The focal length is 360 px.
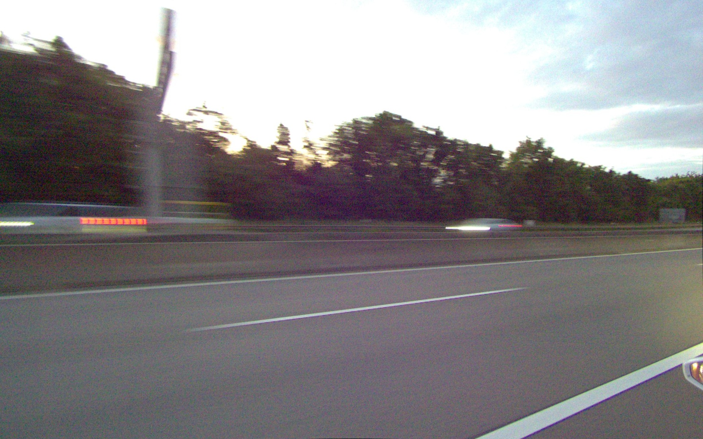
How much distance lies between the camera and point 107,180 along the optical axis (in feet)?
103

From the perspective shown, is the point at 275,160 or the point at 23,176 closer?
the point at 23,176

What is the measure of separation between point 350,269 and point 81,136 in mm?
31909

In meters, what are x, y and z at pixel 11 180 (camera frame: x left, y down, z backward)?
(26.67, -3.11, -28.02)

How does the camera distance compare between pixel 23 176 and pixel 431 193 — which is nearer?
pixel 23 176

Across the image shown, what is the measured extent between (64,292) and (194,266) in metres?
2.44

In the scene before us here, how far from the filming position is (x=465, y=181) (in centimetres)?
5036

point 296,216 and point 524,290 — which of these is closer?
point 524,290

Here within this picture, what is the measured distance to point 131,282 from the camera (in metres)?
7.85

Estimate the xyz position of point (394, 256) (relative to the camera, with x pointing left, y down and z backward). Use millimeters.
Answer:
(-1283, 1070, -11592)

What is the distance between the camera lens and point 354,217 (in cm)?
4125

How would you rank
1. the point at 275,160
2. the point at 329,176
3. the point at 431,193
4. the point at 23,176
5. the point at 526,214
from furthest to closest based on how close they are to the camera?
the point at 526,214
the point at 431,193
the point at 275,160
the point at 329,176
the point at 23,176

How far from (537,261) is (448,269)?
485cm

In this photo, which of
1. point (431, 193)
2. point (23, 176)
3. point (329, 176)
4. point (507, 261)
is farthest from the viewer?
point (431, 193)

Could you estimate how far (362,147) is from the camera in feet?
152

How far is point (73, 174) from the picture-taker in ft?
99.9

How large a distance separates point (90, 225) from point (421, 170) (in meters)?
38.2

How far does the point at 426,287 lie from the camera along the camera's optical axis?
809 cm

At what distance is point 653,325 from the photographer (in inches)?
213

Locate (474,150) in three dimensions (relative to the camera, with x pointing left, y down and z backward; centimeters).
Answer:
(-1757, -1009, -5257)

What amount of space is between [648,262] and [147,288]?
17051 mm

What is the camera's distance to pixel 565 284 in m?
8.78

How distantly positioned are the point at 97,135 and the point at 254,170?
497 inches
